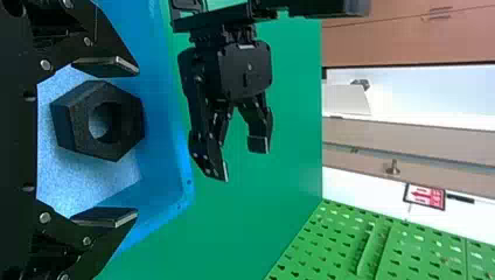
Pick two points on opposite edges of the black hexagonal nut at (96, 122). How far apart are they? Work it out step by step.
Real span ≈ 8.9 cm
Edge pixels: (88, 154), (107, 83)
Span in pixels = √((107 - 88)² + (154 - 83)²) = 73 px
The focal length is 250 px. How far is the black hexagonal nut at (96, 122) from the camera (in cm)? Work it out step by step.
Depth = focal length · real span / span in pixels = 250 · 8.9 / 73 = 30.5 cm
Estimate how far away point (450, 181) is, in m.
1.310
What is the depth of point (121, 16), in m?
0.322
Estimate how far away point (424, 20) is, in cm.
202.7
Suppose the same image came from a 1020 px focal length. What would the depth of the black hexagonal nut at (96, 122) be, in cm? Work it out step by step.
Depth = focal length · real span / span in pixels = 1020 · 8.9 / 73 = 124.4 cm
